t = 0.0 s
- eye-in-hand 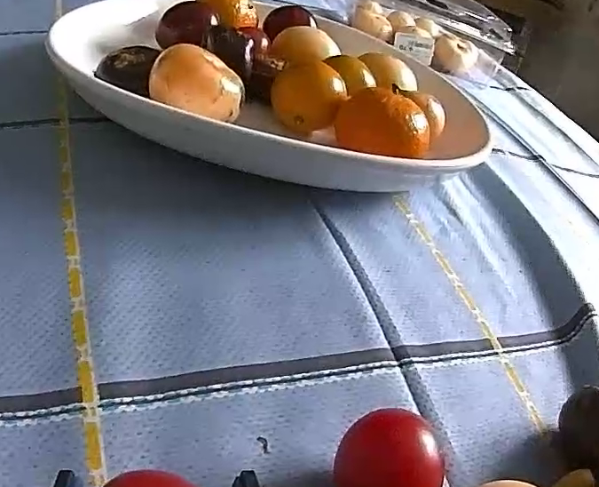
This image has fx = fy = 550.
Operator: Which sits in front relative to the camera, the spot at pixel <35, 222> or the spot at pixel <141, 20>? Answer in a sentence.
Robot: The spot at pixel <35, 222> is nearer the lens.
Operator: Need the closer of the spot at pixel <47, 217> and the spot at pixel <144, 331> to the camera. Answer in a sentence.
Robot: That's the spot at pixel <144, 331>.
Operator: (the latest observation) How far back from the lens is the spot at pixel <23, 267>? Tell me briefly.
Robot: Somewhere near 167 mm.
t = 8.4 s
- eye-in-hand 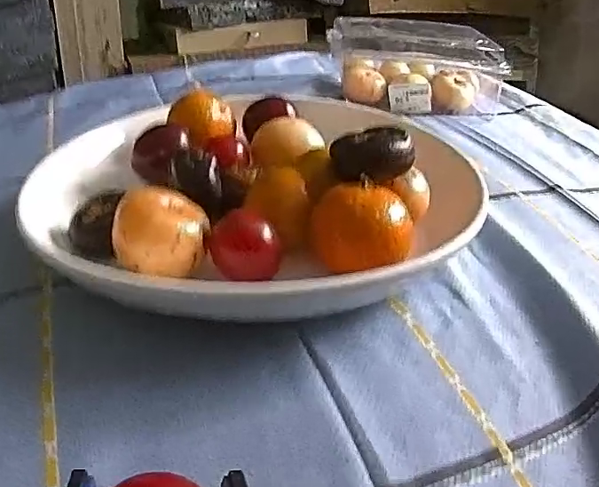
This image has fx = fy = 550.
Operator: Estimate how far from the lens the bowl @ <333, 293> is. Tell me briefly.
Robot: 201 mm, roughly.
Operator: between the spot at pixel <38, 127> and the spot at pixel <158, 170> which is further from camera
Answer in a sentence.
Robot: The spot at pixel <38, 127> is further.
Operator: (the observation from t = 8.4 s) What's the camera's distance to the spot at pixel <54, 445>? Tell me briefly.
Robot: Looks like 171 mm.
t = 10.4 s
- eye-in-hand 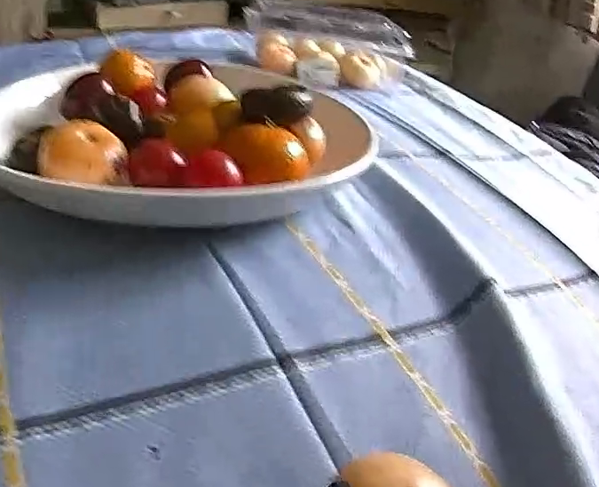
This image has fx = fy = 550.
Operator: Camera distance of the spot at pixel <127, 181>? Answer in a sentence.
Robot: It's about 265 mm away.
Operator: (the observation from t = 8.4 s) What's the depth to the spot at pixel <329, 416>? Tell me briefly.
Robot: About 191 mm.
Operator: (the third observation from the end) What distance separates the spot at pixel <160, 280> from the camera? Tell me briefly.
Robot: About 181 mm from the camera.
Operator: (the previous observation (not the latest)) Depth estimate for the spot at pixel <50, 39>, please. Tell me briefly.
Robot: Around 1187 mm.
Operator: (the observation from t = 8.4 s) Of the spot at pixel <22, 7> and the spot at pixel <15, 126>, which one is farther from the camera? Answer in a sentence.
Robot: The more distant is the spot at pixel <22, 7>.
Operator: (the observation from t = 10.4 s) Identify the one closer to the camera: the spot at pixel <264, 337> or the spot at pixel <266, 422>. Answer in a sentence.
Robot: The spot at pixel <266, 422> is the nearer one.
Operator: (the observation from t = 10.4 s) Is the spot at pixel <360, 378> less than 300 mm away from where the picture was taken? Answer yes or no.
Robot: Yes
